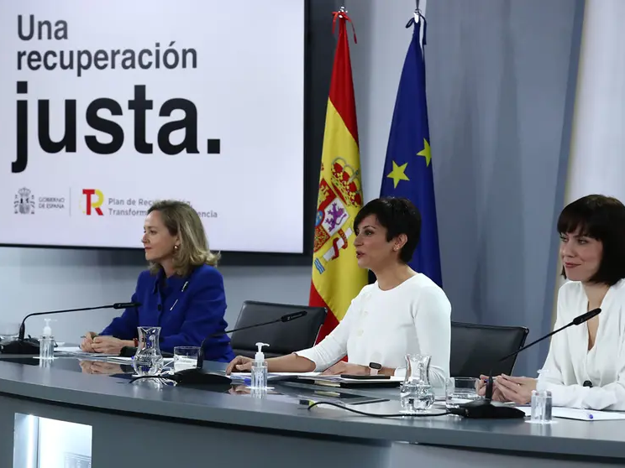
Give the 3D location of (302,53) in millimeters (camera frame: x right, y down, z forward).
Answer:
(-49, -918, 9147)

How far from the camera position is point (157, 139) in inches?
386

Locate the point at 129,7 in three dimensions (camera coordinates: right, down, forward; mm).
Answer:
(-1003, -1248, 9914)

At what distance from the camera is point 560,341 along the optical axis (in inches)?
199

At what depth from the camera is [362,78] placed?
954cm

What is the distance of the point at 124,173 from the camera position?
32.6ft

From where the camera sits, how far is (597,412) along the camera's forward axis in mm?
4298

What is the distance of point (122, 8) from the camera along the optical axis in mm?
9937

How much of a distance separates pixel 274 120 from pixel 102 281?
1.88 metres

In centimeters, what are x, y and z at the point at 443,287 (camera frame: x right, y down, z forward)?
(65, 26, 894)

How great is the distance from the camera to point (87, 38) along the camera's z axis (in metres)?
10.1

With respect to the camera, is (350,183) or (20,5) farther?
(20,5)

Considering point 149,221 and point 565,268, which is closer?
point 565,268

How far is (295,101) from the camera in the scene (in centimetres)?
921

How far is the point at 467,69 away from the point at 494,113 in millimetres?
288

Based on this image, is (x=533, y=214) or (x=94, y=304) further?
(x=94, y=304)

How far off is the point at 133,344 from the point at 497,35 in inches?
113

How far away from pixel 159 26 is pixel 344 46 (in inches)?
52.1

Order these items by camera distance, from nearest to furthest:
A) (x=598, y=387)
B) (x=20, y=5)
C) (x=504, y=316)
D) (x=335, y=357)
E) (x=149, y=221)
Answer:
(x=598, y=387), (x=335, y=357), (x=149, y=221), (x=504, y=316), (x=20, y=5)

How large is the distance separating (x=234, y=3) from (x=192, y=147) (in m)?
0.81

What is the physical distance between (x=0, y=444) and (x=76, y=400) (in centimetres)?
64

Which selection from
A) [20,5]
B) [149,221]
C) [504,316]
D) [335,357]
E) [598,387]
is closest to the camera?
[598,387]

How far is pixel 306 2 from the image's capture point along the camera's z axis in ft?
29.9
